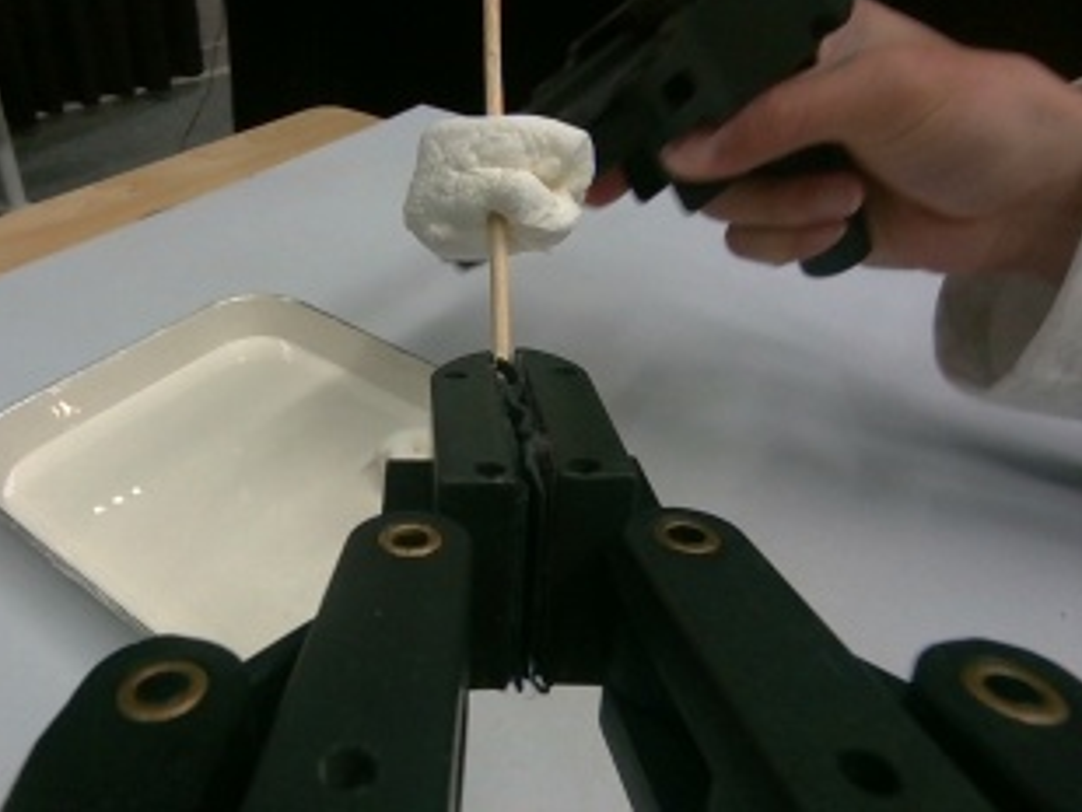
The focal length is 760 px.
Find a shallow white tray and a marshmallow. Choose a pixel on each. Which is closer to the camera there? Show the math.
Shallow white tray: at (187, 470), depth: about 27.4 cm
Marshmallow: at (505, 166), depth: about 20.8 cm
Comparison: 20.8 < 27.4
Closer: marshmallow
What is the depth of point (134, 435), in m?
0.29
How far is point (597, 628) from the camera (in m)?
0.08
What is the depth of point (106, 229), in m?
0.45
